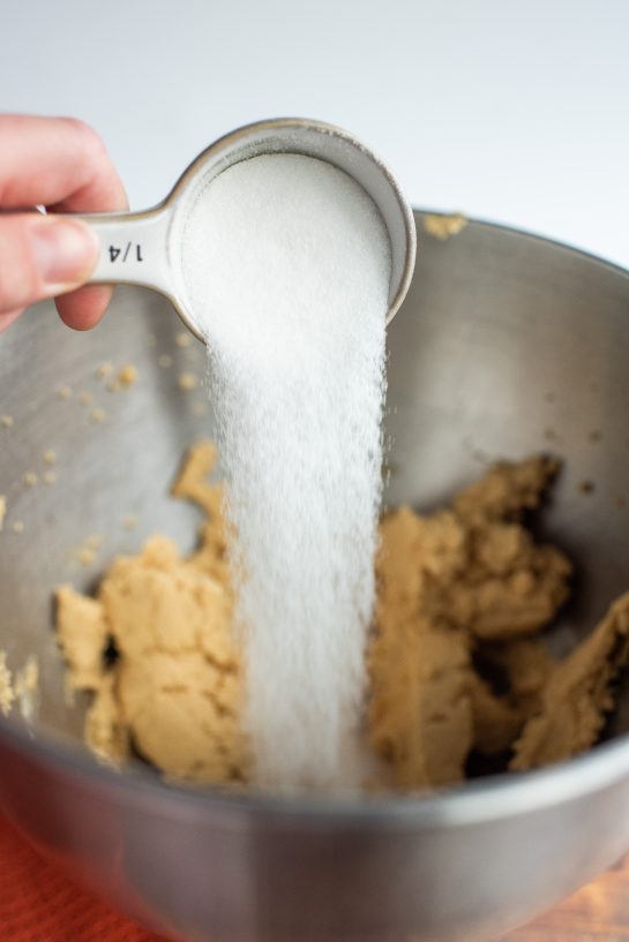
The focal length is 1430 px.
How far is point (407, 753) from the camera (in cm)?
41.4
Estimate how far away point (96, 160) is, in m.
0.378
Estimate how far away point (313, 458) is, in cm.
39.3
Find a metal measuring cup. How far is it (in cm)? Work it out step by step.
Location: (166, 221)
Endpoints: (99, 242), (392, 175)
Span in pixels = sqrt((392 - 99)**2 + (242 - 175)**2) = 301 px
Real span ~ 7.3 cm
Depth = focal length * real span / span in pixels = 1430 * 7.3 / 301 = 34.7 cm
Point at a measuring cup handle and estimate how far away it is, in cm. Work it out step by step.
Location: (133, 248)
Endpoints: (90, 213), (172, 285)
Span in pixels = sqrt((172 - 90)**2 + (285 - 213)**2) = 109 px
Real span ~ 2.6 cm
Depth = focal length * real span / span in pixels = 1430 * 2.6 / 109 = 34.1 cm
